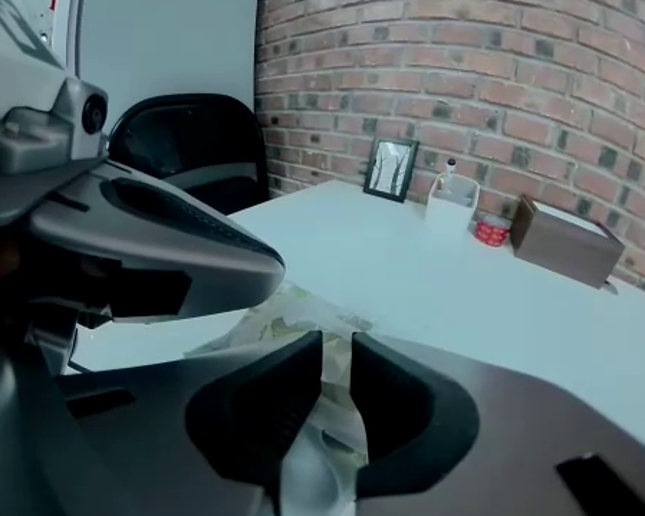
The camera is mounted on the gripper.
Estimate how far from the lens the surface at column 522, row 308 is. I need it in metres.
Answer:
0.224
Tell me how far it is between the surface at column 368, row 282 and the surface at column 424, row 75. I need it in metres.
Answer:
0.457
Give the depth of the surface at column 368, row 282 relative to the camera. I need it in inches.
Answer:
10.8
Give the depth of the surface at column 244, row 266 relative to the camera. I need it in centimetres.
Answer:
8.0
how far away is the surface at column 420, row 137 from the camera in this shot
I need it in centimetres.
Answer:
42.0
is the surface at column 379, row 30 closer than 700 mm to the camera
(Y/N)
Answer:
Y
